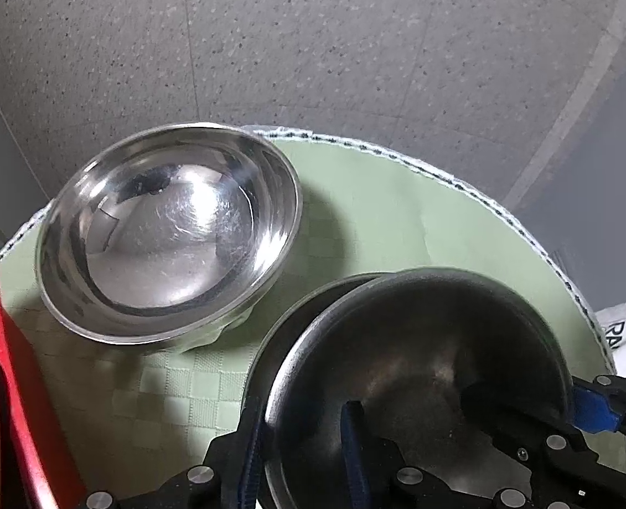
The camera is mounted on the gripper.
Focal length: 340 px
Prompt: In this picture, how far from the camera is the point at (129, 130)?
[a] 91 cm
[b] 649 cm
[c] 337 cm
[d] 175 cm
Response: a

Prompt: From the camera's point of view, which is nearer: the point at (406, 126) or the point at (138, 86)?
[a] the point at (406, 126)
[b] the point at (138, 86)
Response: b

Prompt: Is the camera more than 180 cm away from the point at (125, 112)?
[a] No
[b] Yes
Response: a

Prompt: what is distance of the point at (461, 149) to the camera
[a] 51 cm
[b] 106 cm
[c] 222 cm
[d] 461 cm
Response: b

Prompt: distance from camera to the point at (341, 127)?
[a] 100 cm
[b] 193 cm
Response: a

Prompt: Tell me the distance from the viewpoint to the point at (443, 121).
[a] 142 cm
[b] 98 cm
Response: b

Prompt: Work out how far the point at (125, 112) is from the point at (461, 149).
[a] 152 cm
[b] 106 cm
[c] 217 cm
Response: b

